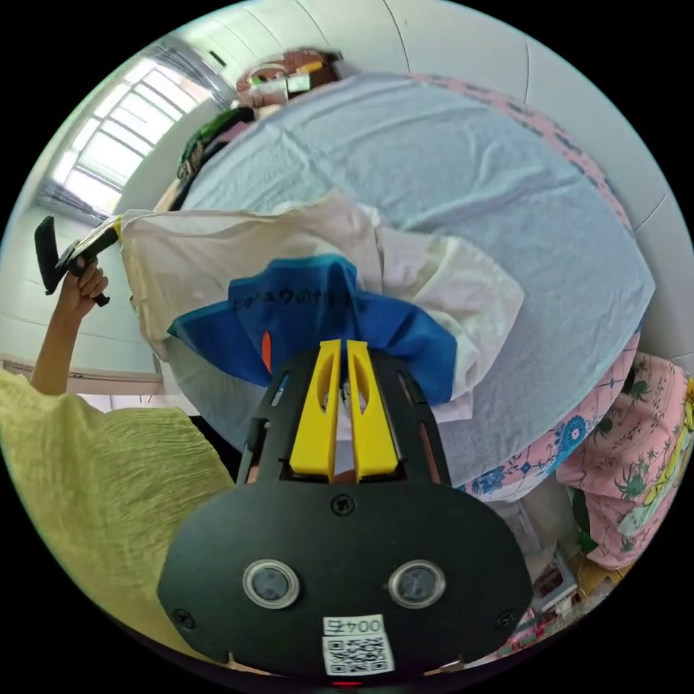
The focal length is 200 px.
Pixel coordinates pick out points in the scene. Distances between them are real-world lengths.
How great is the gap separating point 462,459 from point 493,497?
0.324 feet

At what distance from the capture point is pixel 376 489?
0.158 ft

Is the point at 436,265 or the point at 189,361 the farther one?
the point at 189,361

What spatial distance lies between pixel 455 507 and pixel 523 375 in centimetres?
26.2

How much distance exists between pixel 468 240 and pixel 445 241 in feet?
0.144

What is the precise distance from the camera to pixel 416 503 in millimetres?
44

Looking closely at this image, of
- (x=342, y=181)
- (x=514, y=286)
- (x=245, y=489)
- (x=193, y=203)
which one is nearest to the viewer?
(x=245, y=489)

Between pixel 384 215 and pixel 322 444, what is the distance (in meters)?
0.328

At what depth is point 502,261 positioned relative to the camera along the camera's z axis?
8.59 inches

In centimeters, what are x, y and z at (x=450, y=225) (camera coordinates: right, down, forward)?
(15.2, -18.2, 23.5)

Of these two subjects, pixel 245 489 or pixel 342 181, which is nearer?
pixel 245 489

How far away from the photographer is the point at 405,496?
1.80 inches

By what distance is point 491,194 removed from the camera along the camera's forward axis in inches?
8.01

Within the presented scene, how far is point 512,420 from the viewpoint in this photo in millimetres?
202

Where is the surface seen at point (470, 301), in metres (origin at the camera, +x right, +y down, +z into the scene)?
(0.153, -0.062, 0.212)

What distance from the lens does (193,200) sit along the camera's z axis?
503 mm

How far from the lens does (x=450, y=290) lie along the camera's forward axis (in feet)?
0.716

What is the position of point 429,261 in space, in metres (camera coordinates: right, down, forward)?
(0.105, -0.113, 0.224)

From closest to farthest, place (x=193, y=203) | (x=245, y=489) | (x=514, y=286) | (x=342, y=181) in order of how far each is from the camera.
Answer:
(x=245, y=489), (x=514, y=286), (x=342, y=181), (x=193, y=203)

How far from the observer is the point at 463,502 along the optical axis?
4.2cm

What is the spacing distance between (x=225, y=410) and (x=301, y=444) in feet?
1.158

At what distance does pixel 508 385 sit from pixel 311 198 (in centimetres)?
44.7
